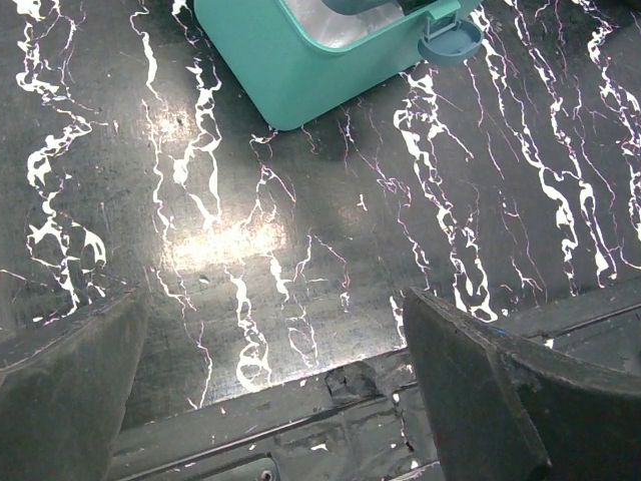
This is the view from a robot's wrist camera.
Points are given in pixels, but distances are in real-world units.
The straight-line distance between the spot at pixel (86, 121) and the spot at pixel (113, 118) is 21 mm.
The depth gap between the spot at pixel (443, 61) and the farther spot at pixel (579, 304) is 142 mm.
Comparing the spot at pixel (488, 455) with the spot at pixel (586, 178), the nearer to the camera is the spot at pixel (488, 455).
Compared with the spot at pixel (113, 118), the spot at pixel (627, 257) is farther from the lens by 149 mm.
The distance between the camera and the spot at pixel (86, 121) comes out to 329 mm.
